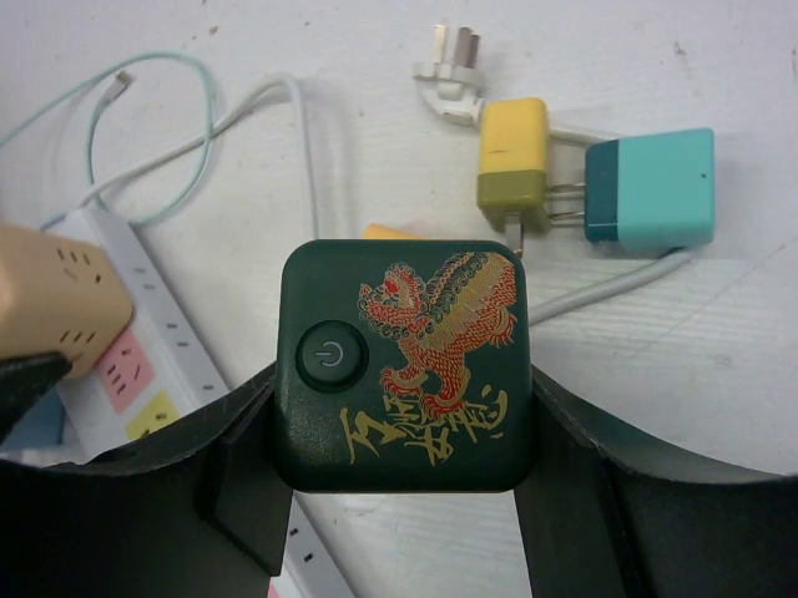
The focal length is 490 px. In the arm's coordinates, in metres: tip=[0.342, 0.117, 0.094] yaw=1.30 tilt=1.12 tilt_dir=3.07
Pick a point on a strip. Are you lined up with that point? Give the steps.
Strip: pixel (114, 375)
Going straight down, the gripper lands at: (404, 365)
Gap right in the picture ≈ -0.180 m
Gap up in the picture ≈ 0.004 m
Picture right, in the arm's axes = (cos(yaw), sin(yaw)) = (cos(1.30), sin(1.30)) = (0.267, 0.964)
Picture up, in the arm's axes = (-sin(yaw), cos(yaw)) = (-0.964, 0.267)
Move = gap right × picture right + gap up × picture up = -0.180 × (0.267, 0.964) + 0.004 × (-0.964, 0.267) = (-0.052, -0.172) m
Goal = tip + move = (0.342, 0.117) + (-0.052, -0.172) = (0.290, -0.055) m
Distance to move = √((-0.052)² + (-0.172)²) = 0.180 m
Lined up (within 0.02 m)? 0.180 ≥ 0.02, so no
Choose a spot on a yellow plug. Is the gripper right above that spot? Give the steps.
Yellow plug: pixel (514, 155)
Going straight down, the gripper lands at: (404, 365)
Gap right in the picture ≈ 0.030 m
Gap up in the picture ≈ 0.083 m
Picture right, in the arm's axes = (cos(yaw), sin(yaw)) = (cos(1.30), sin(1.30)) = (0.267, 0.964)
Picture up, in the arm's axes = (-sin(yaw), cos(yaw)) = (-0.964, 0.267)
Move = gap right × picture right + gap up × picture up = 0.030 × (0.267, 0.964) + 0.083 × (-0.964, 0.267) = (-0.072, 0.051) m
Goal = tip + move = (0.342, 0.117) + (-0.072, 0.051) = (0.270, 0.168) m
Distance to move = √((-0.072)² + 0.051²) = 0.088 m
Lined up (within 0.02 m)? 0.088 ≥ 0.02, so no
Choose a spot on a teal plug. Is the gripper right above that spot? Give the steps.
Teal plug: pixel (651, 187)
Going straight down, the gripper lands at: (404, 365)
Gap right in the picture ≈ 0.078 m
Gap up in the picture ≈ 0.067 m
Picture right, in the arm's axes = (cos(yaw), sin(yaw)) = (cos(1.30), sin(1.30)) = (0.267, 0.964)
Picture up, in the arm's axes = (-sin(yaw), cos(yaw)) = (-0.964, 0.267)
Move = gap right × picture right + gap up × picture up = 0.078 × (0.267, 0.964) + 0.067 × (-0.964, 0.267) = (-0.044, 0.093) m
Goal = tip + move = (0.342, 0.117) + (-0.044, 0.093) = (0.298, 0.210) m
Distance to move = √((-0.044)² + 0.093²) = 0.103 m
Lined up (within 0.02 m)? 0.103 ≥ 0.02, so no
